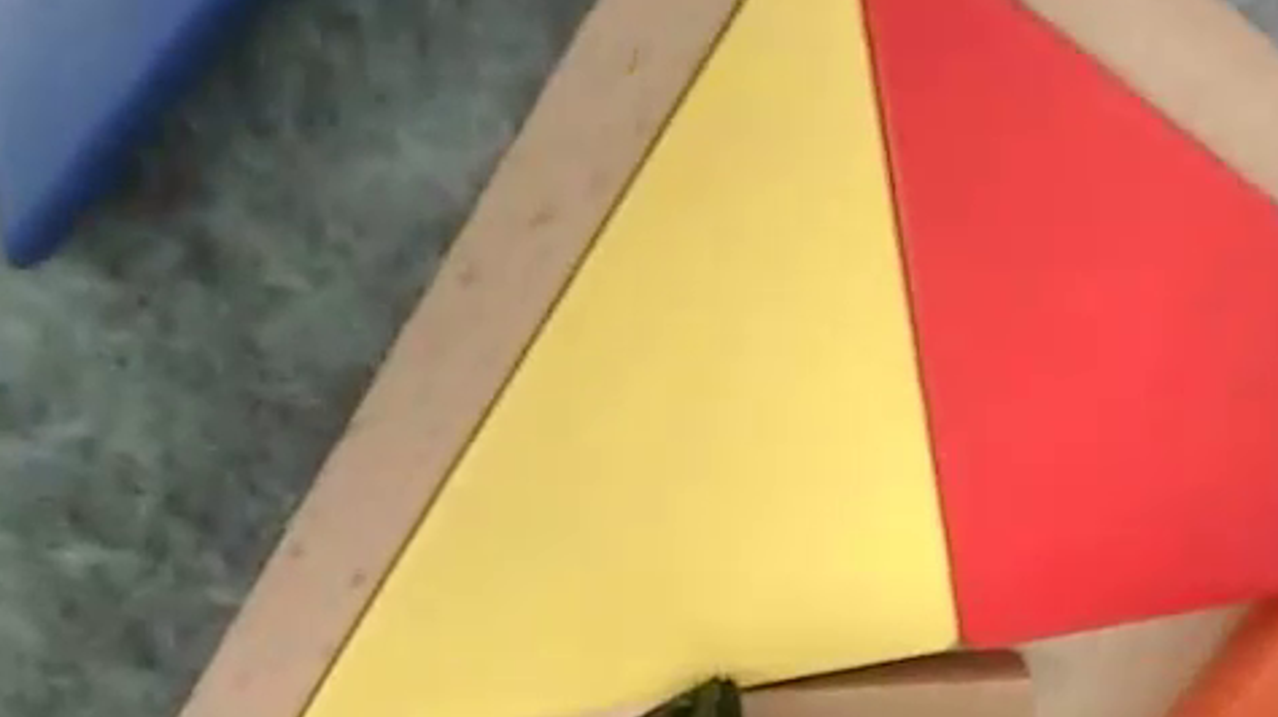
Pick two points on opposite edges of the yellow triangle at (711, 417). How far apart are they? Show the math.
Real size ≈ 4.2 cm
Edge pixels: (550, 318), (944, 562)
Size in the image = √((944 − 550)² + (562 − 318)²) = 463 px
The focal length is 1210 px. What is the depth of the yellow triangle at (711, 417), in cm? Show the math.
Depth = focal length × real size / size in the image = 1210 × 4.2 / 463 = 11.0 cm
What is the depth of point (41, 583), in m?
0.12
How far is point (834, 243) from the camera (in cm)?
10.5
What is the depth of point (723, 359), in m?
0.11
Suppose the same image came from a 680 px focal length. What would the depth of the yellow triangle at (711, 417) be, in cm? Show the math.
Depth = focal length × real size / size in the image = 680 × 4.2 / 463 = 6.2 cm
